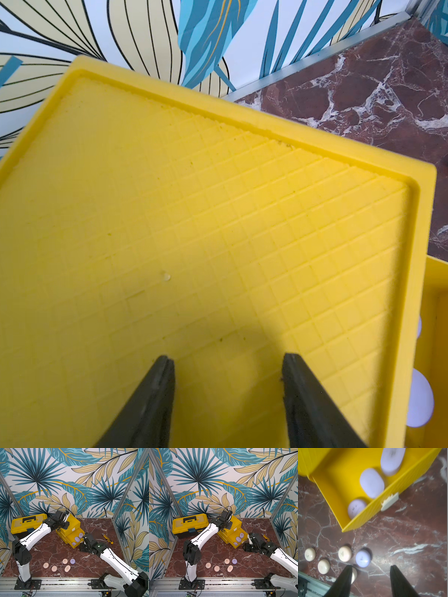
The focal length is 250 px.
**Question:** distance camera the yellow chest at (x=179, y=232)
**Answer:** Approximately 5 inches.

**Question:** Left or right of the gripper: the yellow chest at (x=179, y=232)?
**Answer:** Left.

